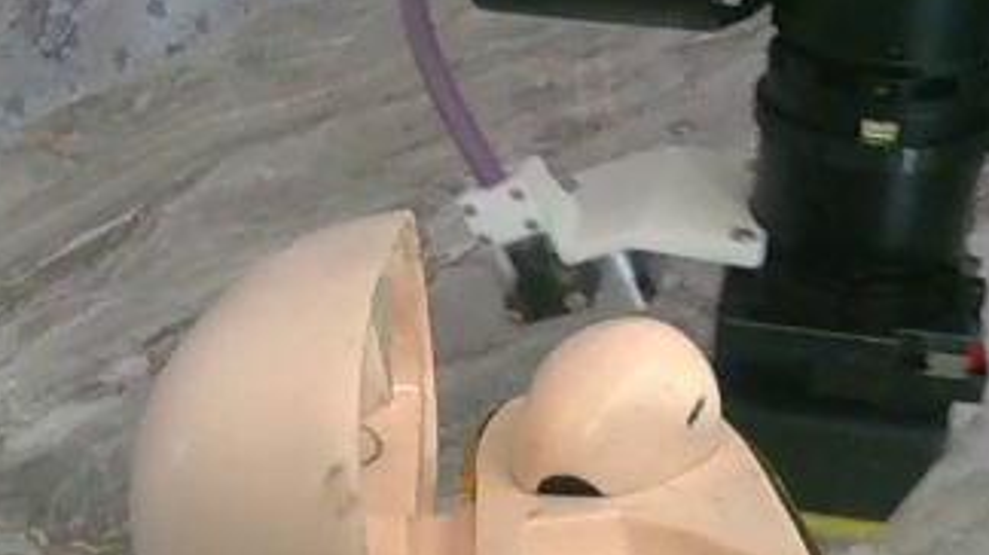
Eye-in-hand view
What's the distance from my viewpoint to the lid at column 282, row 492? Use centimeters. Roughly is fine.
Estimated at 7 centimeters.
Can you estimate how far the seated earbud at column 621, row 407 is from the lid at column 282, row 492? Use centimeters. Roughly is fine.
About 2 centimeters apart.
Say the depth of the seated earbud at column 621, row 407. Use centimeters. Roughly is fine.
It's roughly 8 centimeters from the lens.
